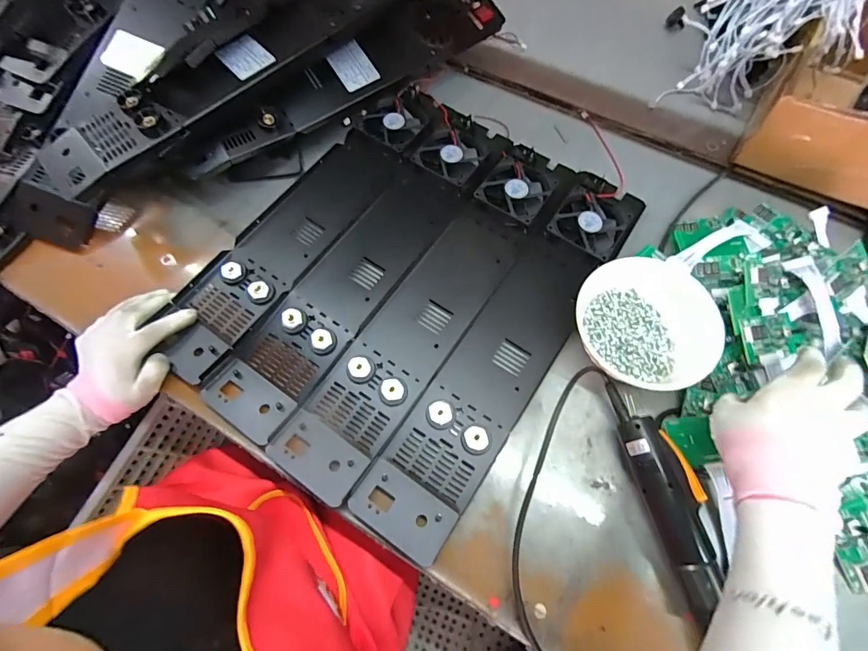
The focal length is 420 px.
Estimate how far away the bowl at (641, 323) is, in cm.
45.1
